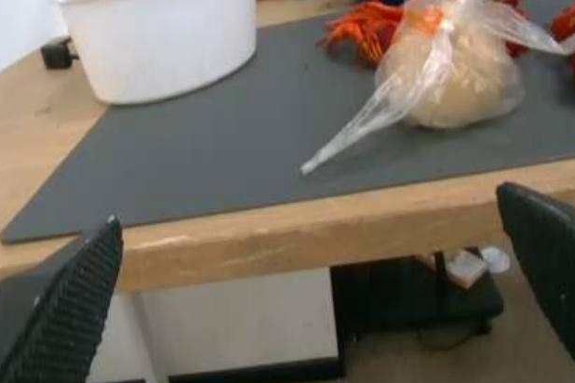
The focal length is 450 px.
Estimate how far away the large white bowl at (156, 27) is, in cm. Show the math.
Physical size: about 18.5 cm
Edges: (76, 47), (255, 3)
Size in the image = sqrt((255 - 76)^2 + (47 - 3)^2) = 184 px
Depth = focal length * physical size / size in the image = 450 * 18.5 / 184 = 45.2 cm
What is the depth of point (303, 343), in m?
1.116
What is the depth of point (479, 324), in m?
1.207
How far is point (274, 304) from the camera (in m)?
1.087
